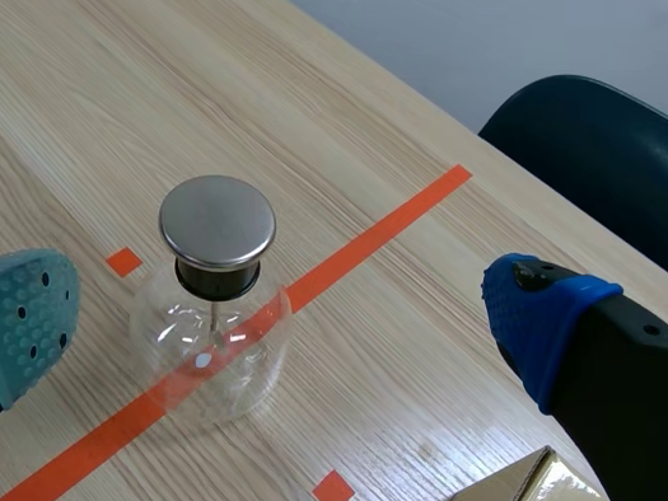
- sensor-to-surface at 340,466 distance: 30.9 cm
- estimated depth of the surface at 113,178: 41.0 cm
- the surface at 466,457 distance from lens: 32.9 cm
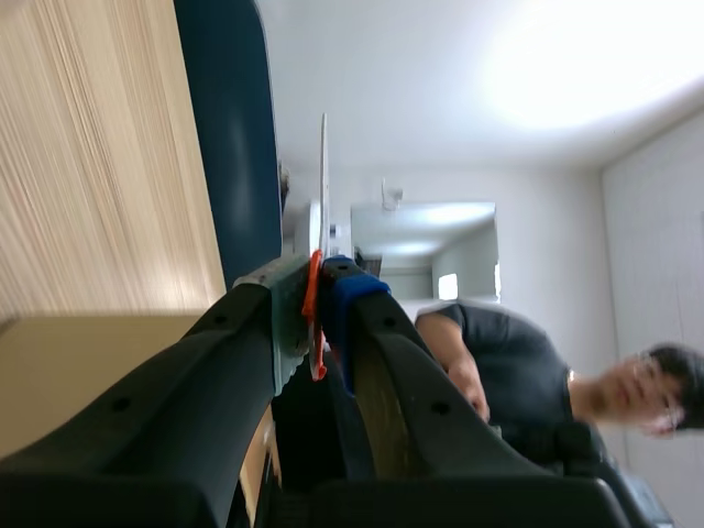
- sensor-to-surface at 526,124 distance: 212.3 cm
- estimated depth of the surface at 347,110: 200.7 cm
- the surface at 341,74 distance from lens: 170.2 cm
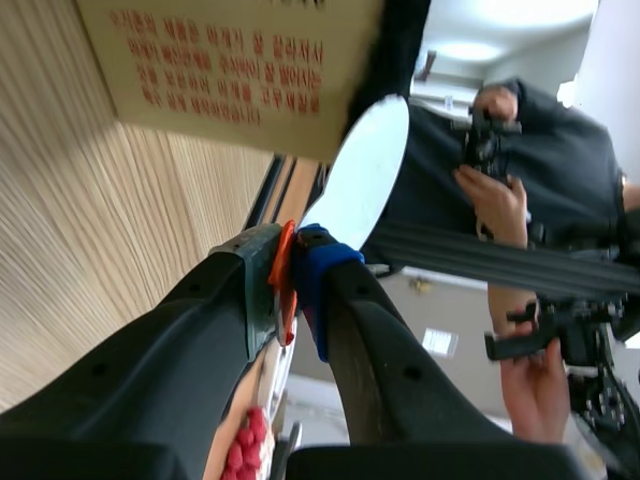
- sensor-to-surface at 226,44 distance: 13.5 cm
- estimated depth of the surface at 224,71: 14.2 cm
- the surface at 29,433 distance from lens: 5.2 cm
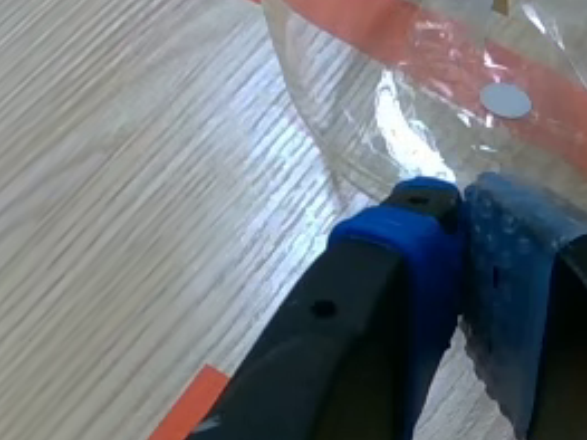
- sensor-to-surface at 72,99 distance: 23.4 cm
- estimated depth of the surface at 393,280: 10.1 cm
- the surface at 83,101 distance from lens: 23.3 cm
